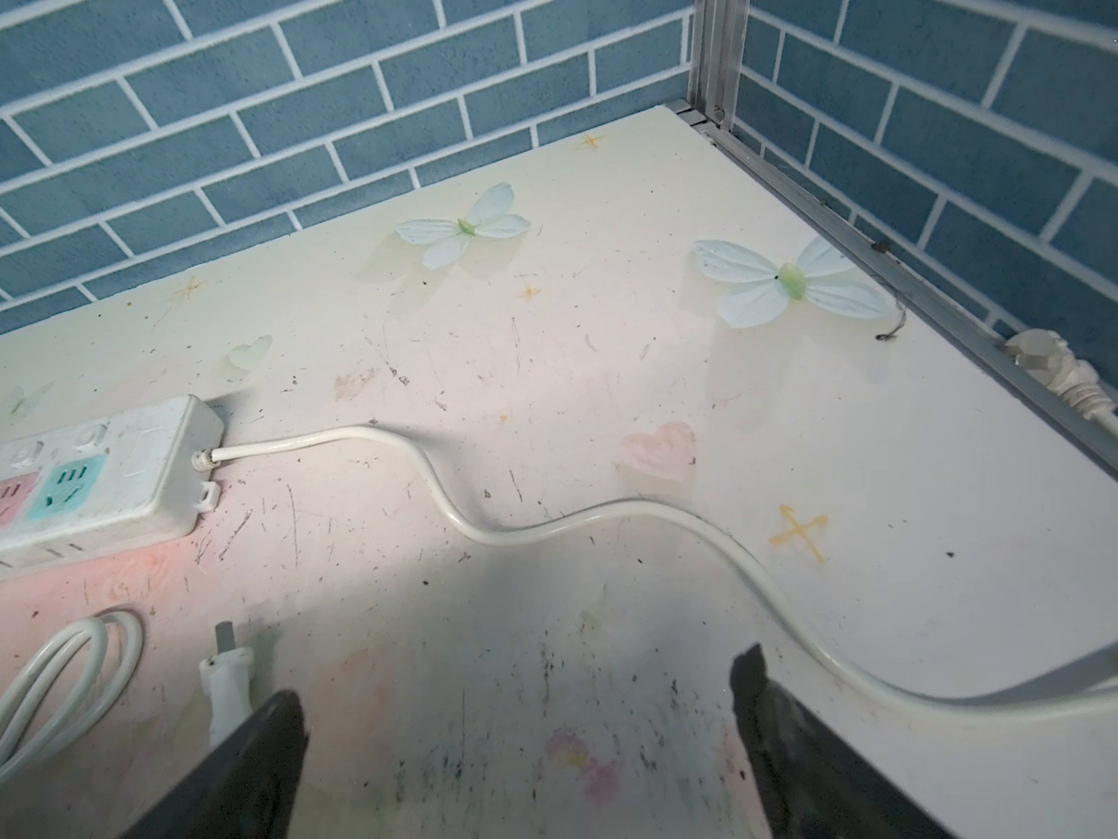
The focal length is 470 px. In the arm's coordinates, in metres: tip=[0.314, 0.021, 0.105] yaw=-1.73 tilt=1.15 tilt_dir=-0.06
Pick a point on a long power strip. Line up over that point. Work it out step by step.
Long power strip: at (90, 491)
Going straight down, the gripper lands at: (576, 763)
Gap right in the image ≈ -0.248 m
Gap up in the image ≈ 0.115 m
Image right, in the arm's axes = (cos(yaw), sin(yaw)) = (cos(-1.73), sin(-1.73)) = (-0.159, -0.987)
Image up, in the arm's axes = (-sin(yaw), cos(yaw)) = (0.987, -0.159)
Move = gap right × image right + gap up × image up = -0.248 × (-0.159, -0.987) + 0.115 × (0.987, -0.159) = (0.153, 0.226) m
Target = tip + move = (0.314, 0.021) + (0.153, 0.226) = (0.467, 0.247) m
Distance to move = √(0.153² + 0.226²) = 0.273 m
Lined up to begin with (within 0.02 m)? 0.273 ≥ 0.02, so no
